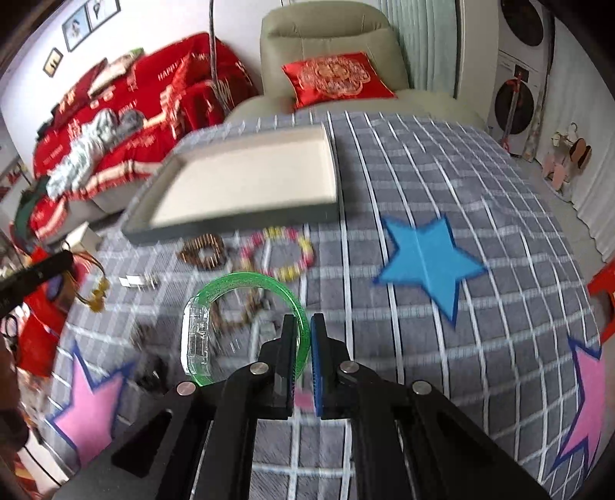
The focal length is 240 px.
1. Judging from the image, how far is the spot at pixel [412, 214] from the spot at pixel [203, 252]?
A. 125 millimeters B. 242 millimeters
B. 242 millimeters
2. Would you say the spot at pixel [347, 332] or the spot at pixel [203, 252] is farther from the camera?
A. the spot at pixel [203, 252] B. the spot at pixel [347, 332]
A. the spot at pixel [203, 252]
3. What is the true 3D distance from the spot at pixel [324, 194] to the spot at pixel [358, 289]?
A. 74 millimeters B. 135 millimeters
B. 135 millimeters
